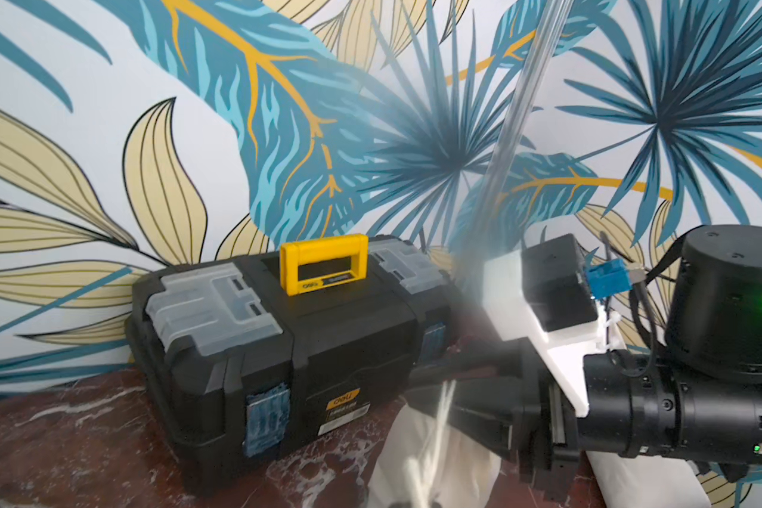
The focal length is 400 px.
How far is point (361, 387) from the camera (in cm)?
54.0
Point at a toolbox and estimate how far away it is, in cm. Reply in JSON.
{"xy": [276, 343], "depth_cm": 41.9}
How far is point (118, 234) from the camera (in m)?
0.473
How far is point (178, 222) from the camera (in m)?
0.512
